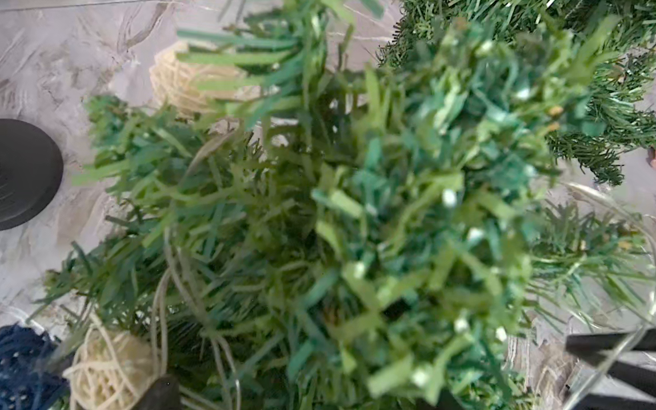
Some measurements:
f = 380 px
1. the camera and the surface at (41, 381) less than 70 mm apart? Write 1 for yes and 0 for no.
0
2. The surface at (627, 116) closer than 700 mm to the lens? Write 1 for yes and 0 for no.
1
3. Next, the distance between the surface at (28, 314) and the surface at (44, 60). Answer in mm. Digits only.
273
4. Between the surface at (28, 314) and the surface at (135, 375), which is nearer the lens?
surface at (135, 375)
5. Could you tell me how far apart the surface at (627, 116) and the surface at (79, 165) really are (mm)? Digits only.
500
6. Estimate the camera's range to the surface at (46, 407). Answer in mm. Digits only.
123
